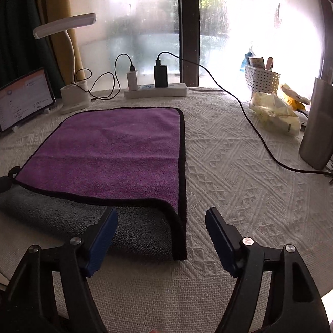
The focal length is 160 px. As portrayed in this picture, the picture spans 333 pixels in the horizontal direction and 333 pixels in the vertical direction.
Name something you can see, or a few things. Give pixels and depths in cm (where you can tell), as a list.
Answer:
- power strip (156,89): 42.7 cm
- steel tumbler (324,123)

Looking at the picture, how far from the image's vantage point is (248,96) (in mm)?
433

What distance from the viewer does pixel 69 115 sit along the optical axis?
382mm

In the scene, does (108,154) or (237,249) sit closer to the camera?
(237,249)

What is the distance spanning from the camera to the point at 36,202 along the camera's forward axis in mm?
149

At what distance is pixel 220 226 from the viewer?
88 millimetres

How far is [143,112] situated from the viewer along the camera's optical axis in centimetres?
34.1

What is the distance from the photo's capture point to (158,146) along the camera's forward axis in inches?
9.46

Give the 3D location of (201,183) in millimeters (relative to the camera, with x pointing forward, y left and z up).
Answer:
(190, -44, -21)

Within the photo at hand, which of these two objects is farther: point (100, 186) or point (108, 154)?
point (108, 154)

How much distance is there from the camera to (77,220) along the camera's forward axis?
0.13 meters

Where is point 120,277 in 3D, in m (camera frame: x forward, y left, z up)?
(0.110, 0.040, -0.099)

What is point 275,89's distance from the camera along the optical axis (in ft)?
1.21

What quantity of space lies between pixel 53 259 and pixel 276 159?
0.29 m

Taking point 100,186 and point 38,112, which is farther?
point 38,112

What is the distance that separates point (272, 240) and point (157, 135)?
0.749ft

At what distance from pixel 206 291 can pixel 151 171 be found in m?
0.15

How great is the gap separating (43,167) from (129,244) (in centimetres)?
21.2
